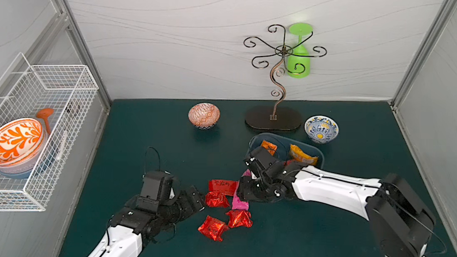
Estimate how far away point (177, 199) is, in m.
0.760
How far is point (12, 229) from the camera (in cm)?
73.8
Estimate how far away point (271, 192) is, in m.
0.694
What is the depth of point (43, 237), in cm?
86.4
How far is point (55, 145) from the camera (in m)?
0.638
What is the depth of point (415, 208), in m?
0.512
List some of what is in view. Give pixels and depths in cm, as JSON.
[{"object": "orange white floral bowl", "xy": [14, 147], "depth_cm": 65.3}, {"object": "copper mug tree stand", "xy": [272, 118], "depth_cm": 117.1}, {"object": "orange spoon in basket", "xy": [46, 112], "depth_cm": 76.0}, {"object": "blue yellow patterned small bowl", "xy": [324, 129], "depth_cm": 113.5}, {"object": "orange and blue patterned bowl", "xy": [203, 115], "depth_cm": 117.7}]
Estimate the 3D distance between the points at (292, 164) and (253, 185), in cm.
15.1
